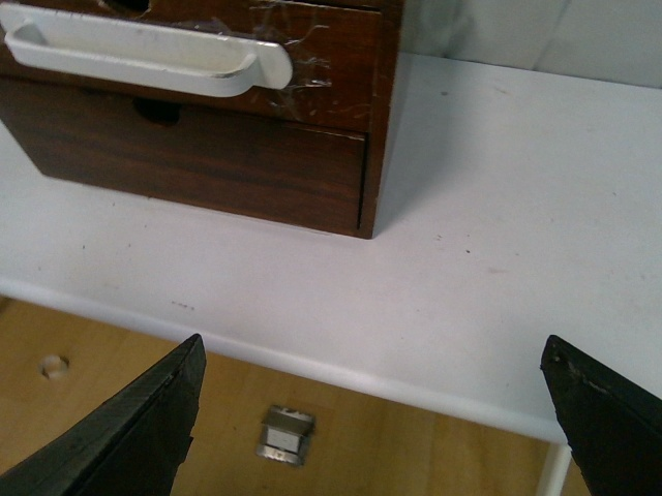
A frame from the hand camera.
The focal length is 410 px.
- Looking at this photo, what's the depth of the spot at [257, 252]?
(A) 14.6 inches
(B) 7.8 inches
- A
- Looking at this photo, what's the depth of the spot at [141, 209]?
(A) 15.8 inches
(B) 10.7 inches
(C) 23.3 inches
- A
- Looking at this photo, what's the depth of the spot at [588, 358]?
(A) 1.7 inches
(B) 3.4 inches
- B
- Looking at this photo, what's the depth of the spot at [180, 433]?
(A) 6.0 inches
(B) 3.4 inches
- B
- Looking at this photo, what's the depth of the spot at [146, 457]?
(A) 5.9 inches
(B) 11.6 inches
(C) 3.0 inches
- C
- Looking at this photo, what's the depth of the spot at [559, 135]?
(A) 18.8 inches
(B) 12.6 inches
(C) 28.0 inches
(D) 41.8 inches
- A
